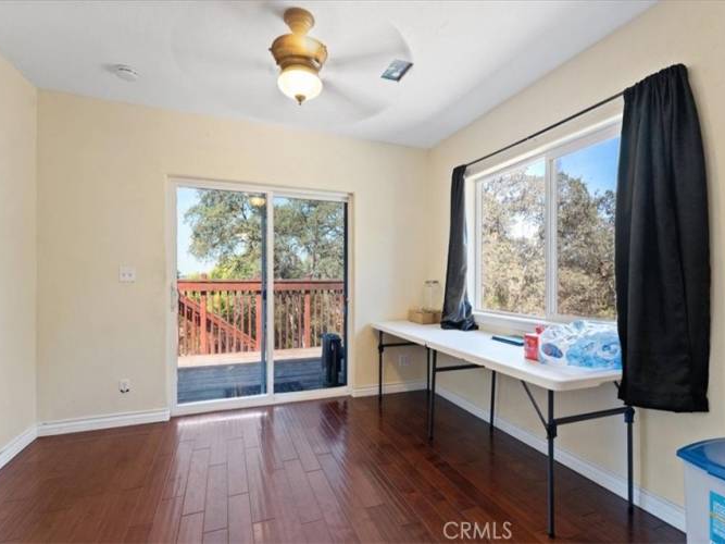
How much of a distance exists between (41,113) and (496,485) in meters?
4.01

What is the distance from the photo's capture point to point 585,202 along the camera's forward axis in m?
2.33

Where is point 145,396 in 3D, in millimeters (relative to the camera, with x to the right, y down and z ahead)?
(-1770, 1015, 3102)

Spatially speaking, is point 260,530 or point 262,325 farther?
point 262,325

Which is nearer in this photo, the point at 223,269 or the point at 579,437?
the point at 579,437

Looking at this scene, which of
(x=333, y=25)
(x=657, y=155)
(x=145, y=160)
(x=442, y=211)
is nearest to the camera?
(x=657, y=155)

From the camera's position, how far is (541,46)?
2.19 meters

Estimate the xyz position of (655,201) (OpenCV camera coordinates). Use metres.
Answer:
(1.37, -0.33, 1.72)

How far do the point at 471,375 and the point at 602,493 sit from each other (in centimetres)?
134

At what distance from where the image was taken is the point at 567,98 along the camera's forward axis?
2332 millimetres

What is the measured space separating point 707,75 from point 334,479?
108 inches

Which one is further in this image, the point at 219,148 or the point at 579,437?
the point at 219,148

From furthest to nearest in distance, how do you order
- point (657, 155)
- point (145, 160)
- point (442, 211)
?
point (442, 211) → point (145, 160) → point (657, 155)

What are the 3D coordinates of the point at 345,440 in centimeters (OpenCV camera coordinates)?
(-12, 122, 273)

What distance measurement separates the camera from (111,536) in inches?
68.8

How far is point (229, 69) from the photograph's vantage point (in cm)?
246

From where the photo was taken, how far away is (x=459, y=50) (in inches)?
88.9

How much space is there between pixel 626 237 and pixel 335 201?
2.57m

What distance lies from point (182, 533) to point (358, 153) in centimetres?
322

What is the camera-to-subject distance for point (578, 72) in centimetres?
226

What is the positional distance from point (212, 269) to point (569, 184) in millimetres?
2908

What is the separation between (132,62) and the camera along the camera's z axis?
2462 mm

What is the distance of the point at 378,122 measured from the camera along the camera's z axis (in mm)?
3323
